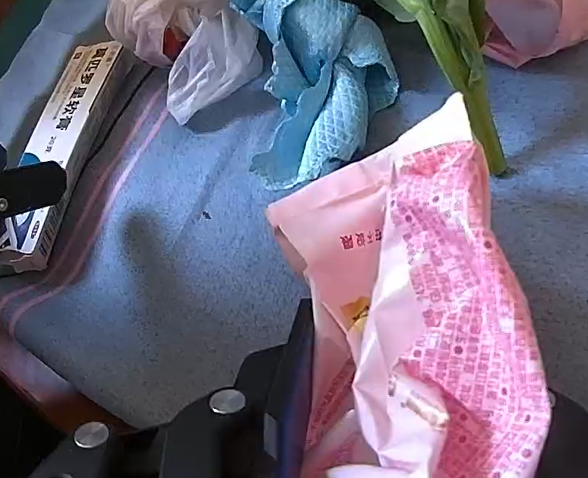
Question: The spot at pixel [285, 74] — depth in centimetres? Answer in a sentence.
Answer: It's roughly 17.7 cm from the lens.

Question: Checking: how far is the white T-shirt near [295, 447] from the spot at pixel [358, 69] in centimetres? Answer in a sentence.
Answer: I don't see any white T-shirt in this image.

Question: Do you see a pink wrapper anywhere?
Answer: Yes.

